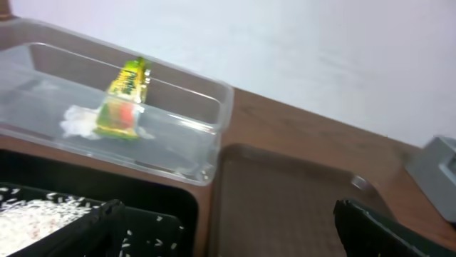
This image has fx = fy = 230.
Question: Measure the gap from the fingertips to the brown tray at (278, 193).
(A) 0.19 m
(B) 0.27 m
Answer: (B)

